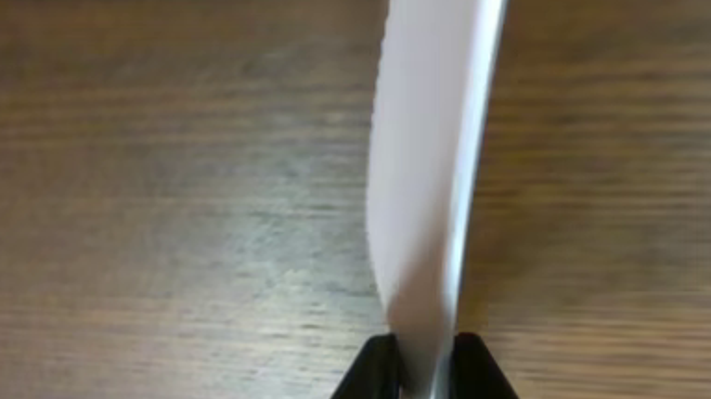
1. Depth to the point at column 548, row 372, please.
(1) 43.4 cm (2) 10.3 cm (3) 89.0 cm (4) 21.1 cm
(2)
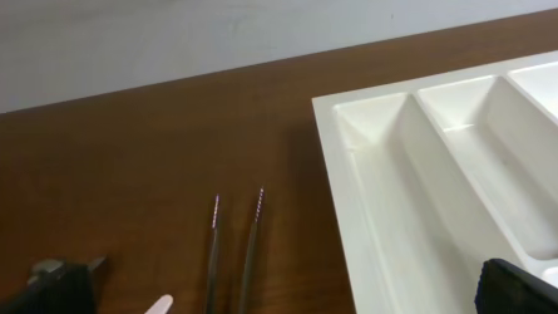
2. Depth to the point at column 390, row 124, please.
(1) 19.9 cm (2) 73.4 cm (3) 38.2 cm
(3)
